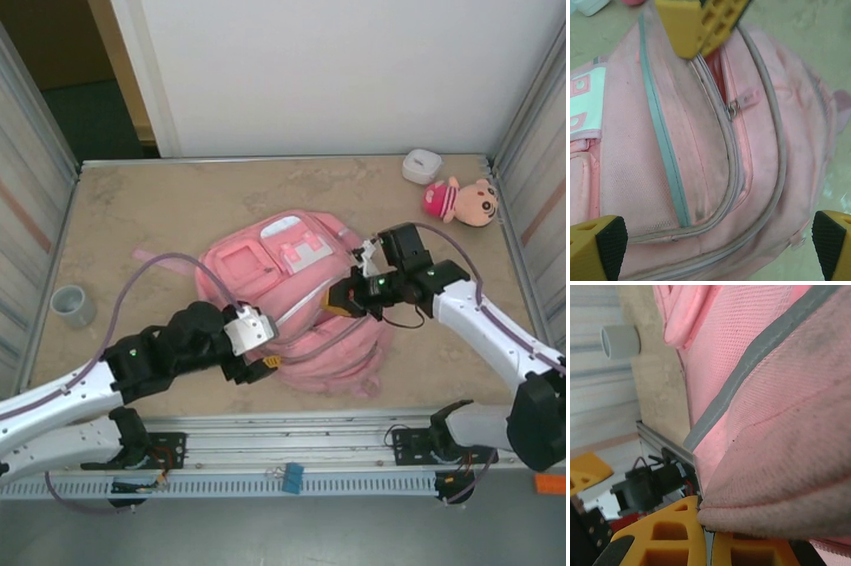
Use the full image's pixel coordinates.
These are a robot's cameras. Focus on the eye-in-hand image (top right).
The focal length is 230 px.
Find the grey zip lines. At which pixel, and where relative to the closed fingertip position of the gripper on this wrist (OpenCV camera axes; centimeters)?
[732, 176], offset (1.1, -1.1, 5.3)

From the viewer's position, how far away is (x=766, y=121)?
0.17 meters

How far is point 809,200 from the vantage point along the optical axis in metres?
0.17

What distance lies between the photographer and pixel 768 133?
0.16m

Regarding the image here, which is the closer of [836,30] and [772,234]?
[772,234]

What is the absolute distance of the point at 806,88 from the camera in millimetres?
209

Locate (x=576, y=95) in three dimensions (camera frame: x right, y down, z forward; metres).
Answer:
(-0.173, -0.059, 0.296)

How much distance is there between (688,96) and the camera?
0.555 feet

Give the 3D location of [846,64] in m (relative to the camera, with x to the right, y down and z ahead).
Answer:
(0.202, -0.113, 0.330)

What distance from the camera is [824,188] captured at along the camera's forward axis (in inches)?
10.10

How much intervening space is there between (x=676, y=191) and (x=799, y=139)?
102 mm

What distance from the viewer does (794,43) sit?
37.4 cm

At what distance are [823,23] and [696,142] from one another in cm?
35.9

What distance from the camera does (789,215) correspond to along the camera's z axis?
164mm

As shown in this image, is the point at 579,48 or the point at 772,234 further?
the point at 579,48

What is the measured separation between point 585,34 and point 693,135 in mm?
533

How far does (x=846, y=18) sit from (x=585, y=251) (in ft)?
1.54

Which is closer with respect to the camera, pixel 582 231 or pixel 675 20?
pixel 582 231
